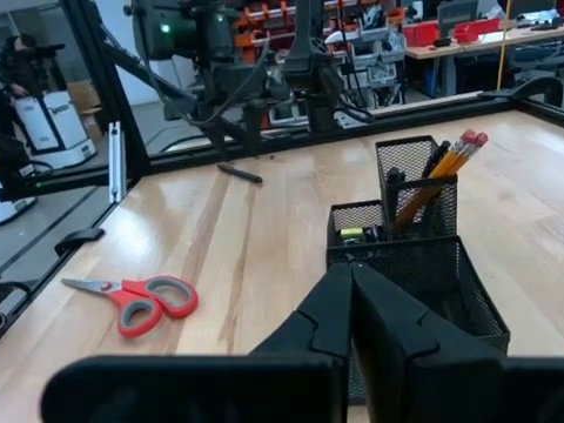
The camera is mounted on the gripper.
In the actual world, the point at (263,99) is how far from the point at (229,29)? 10 centimeters.
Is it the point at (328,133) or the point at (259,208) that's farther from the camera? The point at (328,133).
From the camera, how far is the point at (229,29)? 52 centimeters.
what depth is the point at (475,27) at 203 centimeters.
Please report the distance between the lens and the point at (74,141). 369 centimeters.
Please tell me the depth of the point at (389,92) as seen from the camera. 210 centimeters.
